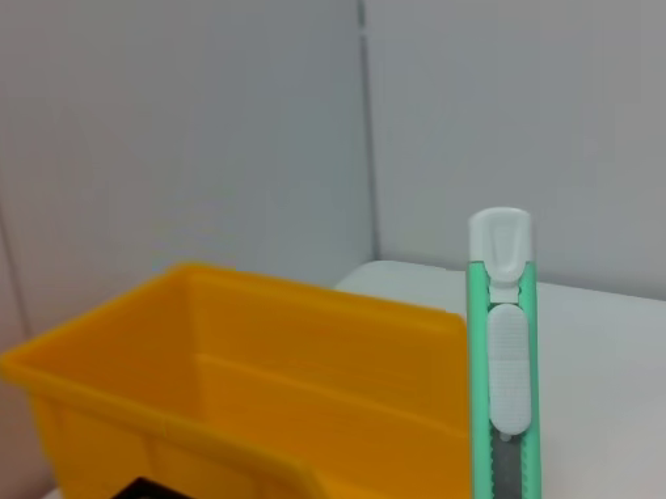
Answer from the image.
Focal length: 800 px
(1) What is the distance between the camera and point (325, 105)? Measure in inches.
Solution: 28
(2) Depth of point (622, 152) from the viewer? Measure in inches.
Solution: 26
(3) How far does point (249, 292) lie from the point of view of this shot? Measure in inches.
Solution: 18
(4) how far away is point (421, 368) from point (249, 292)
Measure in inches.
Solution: 4
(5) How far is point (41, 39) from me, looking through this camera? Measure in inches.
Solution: 18
